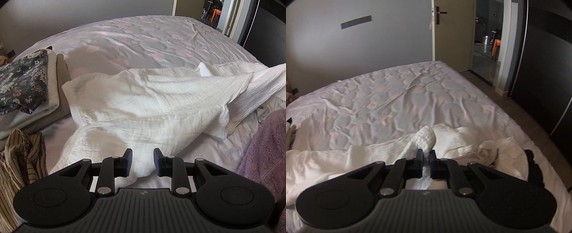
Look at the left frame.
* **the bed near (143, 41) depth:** 56.2 cm.
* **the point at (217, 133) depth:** 28.0 cm.
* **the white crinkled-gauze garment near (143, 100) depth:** 31.1 cm.
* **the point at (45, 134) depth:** 27.8 cm.
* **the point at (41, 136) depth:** 25.9 cm.
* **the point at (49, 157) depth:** 25.0 cm.
